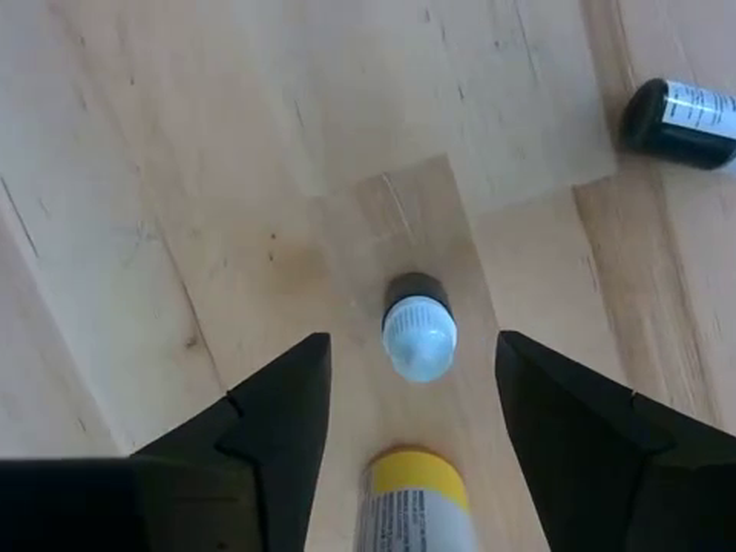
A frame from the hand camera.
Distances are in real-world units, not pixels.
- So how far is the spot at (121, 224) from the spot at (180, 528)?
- 0.128 meters
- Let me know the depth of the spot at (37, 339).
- 0.162 meters
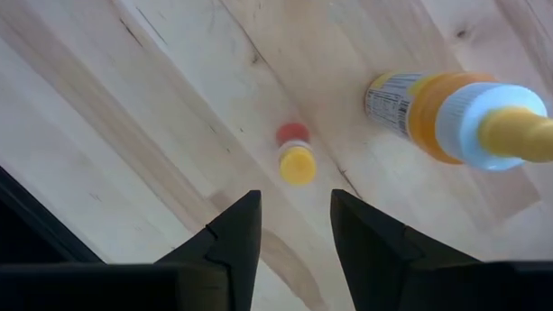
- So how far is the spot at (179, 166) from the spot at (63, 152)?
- 0.079 meters
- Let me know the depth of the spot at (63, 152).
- 0.194 meters
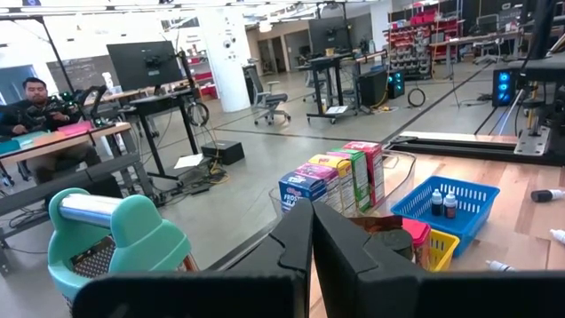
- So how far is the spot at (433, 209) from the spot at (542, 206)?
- 0.157 meters
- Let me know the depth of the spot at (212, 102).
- 4.902 meters
